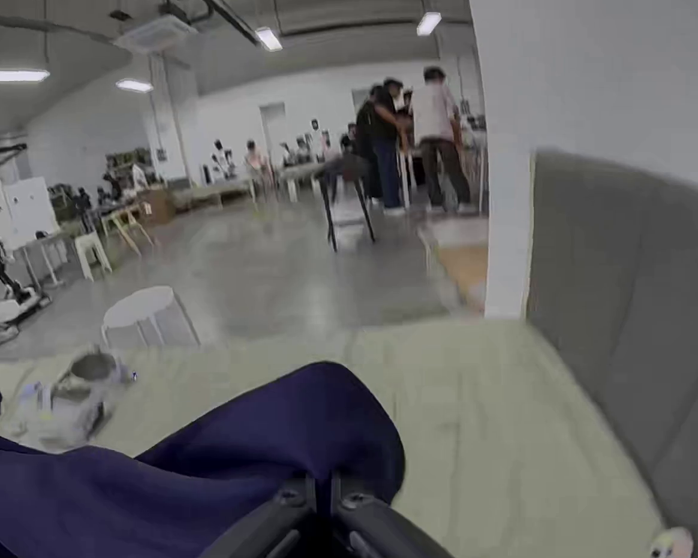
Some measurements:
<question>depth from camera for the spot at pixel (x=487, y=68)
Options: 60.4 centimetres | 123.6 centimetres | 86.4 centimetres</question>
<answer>86.4 centimetres</answer>
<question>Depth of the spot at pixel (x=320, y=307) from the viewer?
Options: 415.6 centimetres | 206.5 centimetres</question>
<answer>206.5 centimetres</answer>
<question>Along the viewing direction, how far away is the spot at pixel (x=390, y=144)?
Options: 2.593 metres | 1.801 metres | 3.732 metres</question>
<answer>3.732 metres</answer>
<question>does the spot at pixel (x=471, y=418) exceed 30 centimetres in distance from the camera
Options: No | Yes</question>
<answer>Yes</answer>
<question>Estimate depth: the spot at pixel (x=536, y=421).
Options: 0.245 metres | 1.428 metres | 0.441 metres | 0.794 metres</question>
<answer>0.441 metres</answer>
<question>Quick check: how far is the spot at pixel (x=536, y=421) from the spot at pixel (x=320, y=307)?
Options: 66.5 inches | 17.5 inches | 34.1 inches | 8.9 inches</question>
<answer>66.5 inches</answer>
